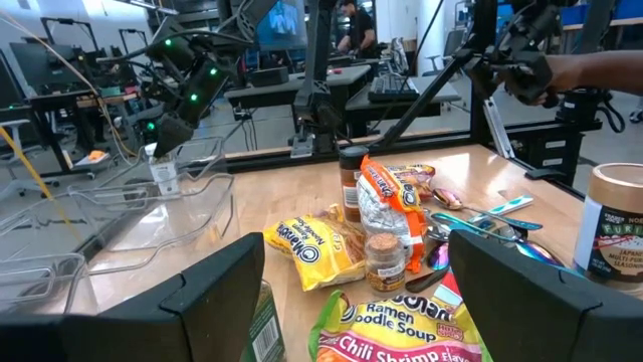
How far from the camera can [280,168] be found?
757mm

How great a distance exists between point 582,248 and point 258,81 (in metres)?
1.060

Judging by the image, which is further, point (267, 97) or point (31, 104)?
point (31, 104)

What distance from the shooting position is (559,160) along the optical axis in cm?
76.1

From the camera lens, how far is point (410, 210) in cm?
36.4

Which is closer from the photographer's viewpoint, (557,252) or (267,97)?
(557,252)

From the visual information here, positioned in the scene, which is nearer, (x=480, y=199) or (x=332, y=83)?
(x=480, y=199)

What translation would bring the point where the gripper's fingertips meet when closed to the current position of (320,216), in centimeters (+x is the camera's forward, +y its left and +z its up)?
(32.6, 1.4, -2.4)

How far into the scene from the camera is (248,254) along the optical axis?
8.9 centimetres

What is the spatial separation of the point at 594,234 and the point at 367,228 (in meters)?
0.216

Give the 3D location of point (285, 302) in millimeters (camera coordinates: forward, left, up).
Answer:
(349, 41, -127)

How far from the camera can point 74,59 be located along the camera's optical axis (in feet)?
12.336

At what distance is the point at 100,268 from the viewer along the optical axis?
1.468 feet

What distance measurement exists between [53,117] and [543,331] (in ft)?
15.902

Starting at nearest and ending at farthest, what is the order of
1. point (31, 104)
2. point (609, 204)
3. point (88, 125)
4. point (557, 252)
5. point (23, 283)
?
point (609, 204) → point (557, 252) → point (23, 283) → point (31, 104) → point (88, 125)

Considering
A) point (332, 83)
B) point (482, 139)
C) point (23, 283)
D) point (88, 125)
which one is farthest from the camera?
point (88, 125)

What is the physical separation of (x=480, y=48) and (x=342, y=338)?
0.667 meters

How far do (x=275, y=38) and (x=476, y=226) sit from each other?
966mm

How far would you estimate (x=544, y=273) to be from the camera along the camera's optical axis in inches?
2.83

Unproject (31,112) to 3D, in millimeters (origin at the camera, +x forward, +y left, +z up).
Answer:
(3417, 3104, 766)

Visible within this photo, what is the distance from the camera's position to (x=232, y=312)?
0.080 meters

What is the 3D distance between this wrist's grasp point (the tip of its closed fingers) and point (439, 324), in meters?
0.173

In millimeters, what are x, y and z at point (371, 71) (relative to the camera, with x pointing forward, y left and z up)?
(1491, -216, 515)

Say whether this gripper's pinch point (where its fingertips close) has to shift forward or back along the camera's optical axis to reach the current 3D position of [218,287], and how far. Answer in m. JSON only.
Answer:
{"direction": "back", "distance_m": 0.038}

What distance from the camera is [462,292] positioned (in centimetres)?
9.7

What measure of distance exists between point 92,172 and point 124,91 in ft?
4.280

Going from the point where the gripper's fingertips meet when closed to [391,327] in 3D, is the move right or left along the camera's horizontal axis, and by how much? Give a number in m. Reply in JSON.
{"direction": "right", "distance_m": 0.039}
